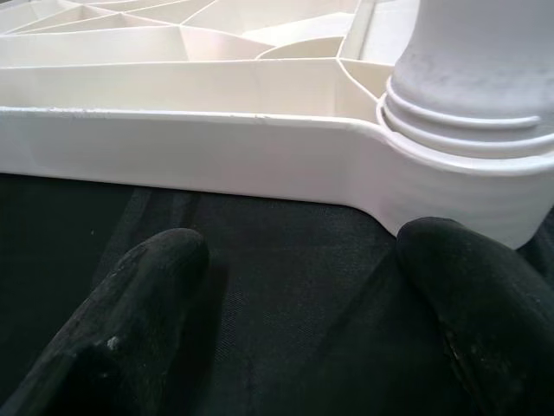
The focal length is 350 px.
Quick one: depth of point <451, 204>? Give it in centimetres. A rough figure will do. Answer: Roughly 9 cm.
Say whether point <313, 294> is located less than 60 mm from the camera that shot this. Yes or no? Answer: No
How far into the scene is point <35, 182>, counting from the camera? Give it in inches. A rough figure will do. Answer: Close to 6 in.
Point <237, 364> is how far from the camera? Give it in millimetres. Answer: Somewhere near 89 mm.
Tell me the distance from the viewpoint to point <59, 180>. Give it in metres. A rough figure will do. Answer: Looks like 0.16 m.
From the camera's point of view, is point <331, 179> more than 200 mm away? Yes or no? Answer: No
